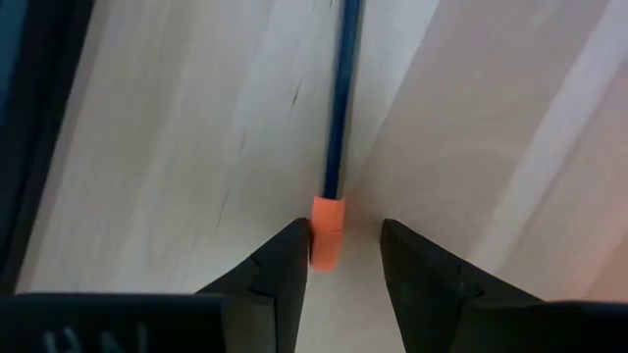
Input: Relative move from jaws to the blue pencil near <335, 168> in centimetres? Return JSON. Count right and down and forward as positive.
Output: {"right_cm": -0.5, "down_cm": -2.5, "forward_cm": -0.2}
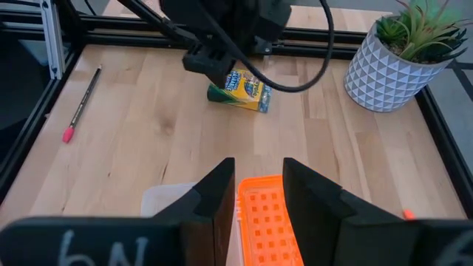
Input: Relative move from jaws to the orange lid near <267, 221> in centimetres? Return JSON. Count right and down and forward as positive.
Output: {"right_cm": 3.6, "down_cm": 18.6, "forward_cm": 18.4}
